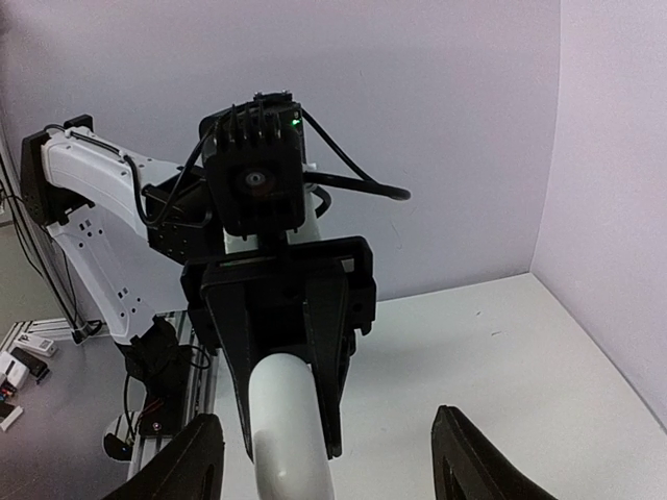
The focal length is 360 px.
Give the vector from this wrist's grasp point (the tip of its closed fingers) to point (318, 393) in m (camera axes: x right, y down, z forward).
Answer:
(-0.002, 0.004, 0.039)

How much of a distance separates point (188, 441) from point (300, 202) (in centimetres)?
9.7

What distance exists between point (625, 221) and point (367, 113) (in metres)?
0.49

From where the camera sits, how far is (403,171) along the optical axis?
2.020 feet

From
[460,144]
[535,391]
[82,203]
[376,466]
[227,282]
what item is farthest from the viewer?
[460,144]

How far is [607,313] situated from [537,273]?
0.788 feet

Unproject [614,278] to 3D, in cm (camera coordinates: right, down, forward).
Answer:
(52.6, 5.1, 50.7)

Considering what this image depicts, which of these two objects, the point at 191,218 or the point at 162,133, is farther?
the point at 162,133

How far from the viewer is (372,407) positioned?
1.672ft

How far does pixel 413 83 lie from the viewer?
1.766ft

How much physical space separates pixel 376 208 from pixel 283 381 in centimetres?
55.0

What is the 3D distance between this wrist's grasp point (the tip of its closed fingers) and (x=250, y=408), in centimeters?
3.6

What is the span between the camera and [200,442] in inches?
3.18

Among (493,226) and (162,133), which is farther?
(493,226)

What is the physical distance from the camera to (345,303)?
162 millimetres

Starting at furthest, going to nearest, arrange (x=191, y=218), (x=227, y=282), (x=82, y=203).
(x=82, y=203)
(x=191, y=218)
(x=227, y=282)

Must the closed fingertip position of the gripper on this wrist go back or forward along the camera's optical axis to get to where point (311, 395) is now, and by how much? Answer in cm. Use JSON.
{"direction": "forward", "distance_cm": 2.5}

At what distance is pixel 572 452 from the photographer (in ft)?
1.24

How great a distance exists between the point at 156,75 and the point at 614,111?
756 mm

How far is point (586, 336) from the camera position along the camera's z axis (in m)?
0.56

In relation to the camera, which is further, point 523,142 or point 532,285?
point 532,285

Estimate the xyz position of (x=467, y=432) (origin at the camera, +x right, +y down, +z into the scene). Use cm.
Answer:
(3.6, 4.7, 7.9)

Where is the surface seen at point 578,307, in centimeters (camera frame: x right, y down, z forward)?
(52.7, 11.9, 61.4)

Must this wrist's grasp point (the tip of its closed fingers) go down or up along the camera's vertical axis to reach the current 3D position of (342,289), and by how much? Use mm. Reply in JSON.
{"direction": "up", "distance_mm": 34}

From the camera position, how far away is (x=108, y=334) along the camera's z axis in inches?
26.30

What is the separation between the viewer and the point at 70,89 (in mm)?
453

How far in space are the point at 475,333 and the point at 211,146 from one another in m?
0.63
